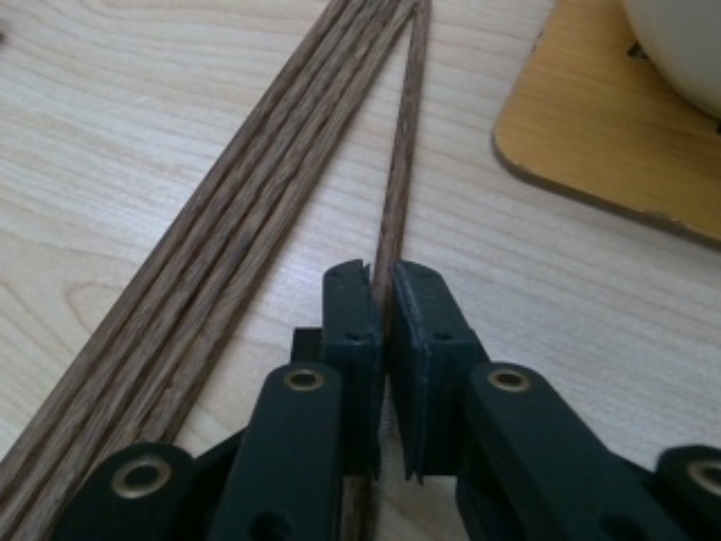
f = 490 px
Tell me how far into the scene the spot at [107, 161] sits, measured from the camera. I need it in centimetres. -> about 14 cm
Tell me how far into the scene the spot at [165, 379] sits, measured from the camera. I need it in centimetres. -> about 11 cm
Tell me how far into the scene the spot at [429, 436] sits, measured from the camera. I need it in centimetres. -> about 8 cm
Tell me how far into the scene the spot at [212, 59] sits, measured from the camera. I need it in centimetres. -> about 15 cm
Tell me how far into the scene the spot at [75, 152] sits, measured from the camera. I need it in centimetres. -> about 14 cm
